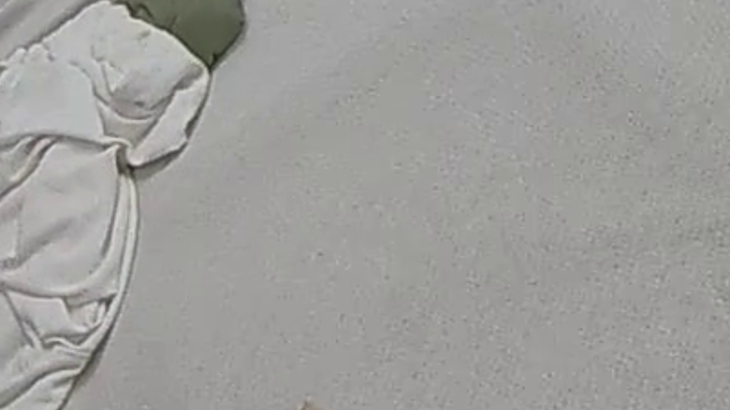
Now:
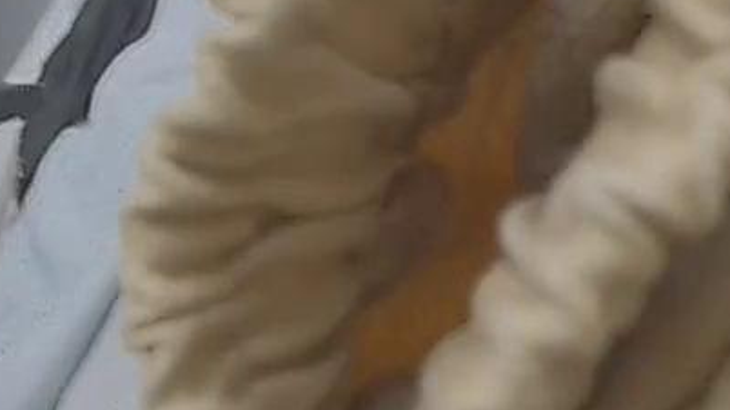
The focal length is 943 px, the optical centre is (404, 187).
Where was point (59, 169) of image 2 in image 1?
out of view
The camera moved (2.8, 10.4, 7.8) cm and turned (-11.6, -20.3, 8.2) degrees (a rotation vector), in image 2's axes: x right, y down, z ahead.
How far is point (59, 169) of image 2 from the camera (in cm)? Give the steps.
Same point in image 1: out of view, so can't triangulate
Estimated depth ≈ 54.9 cm
